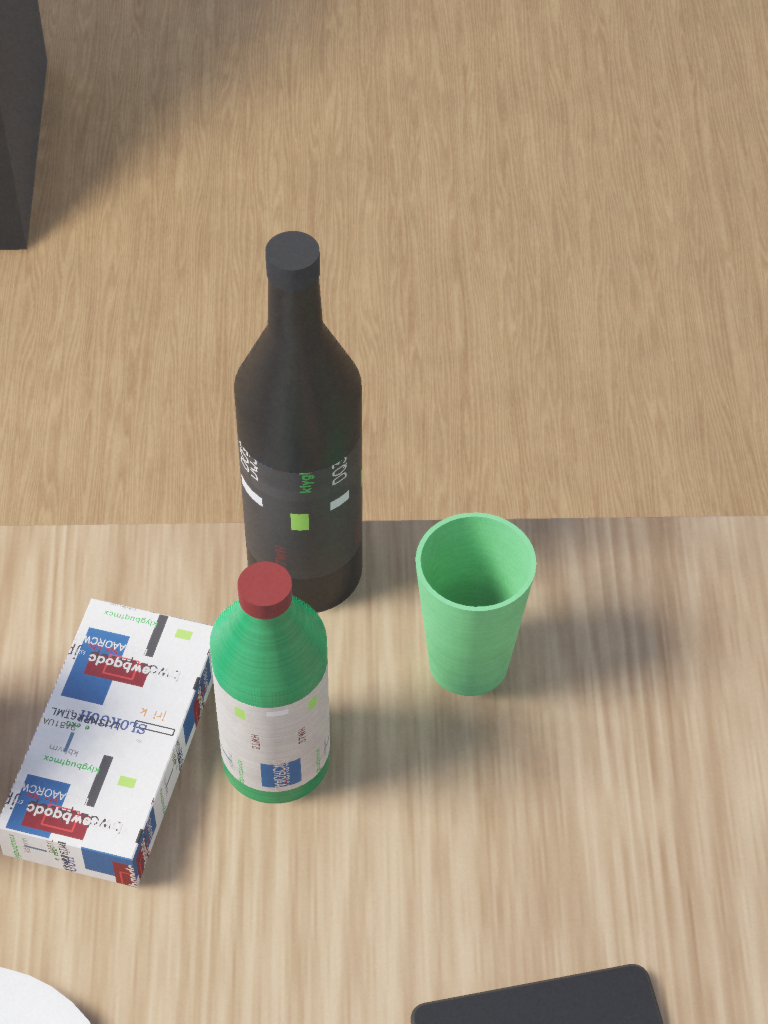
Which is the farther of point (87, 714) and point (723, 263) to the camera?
point (723, 263)

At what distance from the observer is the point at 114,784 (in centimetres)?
126.2

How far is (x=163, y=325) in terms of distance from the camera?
241.1 centimetres

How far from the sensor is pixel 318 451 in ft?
4.087

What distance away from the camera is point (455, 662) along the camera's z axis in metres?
1.307

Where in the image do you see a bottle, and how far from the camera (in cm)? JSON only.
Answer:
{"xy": [271, 688], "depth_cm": 119.0}

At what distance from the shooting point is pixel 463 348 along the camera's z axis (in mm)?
2393

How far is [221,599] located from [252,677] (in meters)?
0.204

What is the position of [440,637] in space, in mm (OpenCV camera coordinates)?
(35, 77, 1290)

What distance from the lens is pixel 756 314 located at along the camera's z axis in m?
2.427

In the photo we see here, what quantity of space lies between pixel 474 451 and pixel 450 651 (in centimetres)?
102.0

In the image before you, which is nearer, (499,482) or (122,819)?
(122,819)

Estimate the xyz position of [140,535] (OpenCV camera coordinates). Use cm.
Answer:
(-16.3, 1.6, 141.7)

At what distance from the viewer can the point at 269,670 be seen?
1185 mm

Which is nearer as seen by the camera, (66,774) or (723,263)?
(66,774)

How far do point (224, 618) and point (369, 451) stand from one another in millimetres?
1112

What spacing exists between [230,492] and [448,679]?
968mm

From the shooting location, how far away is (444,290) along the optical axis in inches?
96.31
